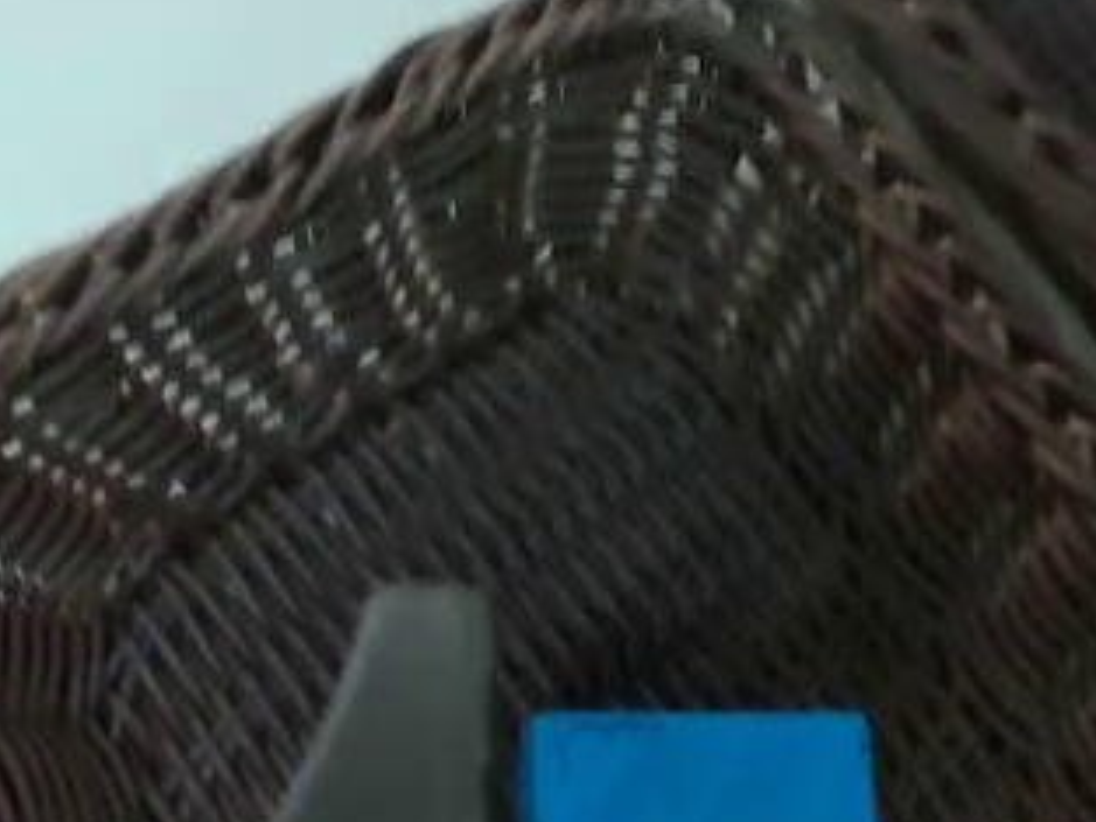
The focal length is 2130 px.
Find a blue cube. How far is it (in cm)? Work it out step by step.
Position in the image: (691, 820)
Endpoints: (523, 820), (877, 820)
Span in the image = 877 − 523 = 354 px
Actual span ≈ 5.1 cm
Depth = focal length × actual span / span in the image = 2130 × 5.1 / 354 = 30.7 cm
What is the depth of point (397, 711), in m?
0.10
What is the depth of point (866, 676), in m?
0.37
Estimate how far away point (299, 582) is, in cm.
37.5
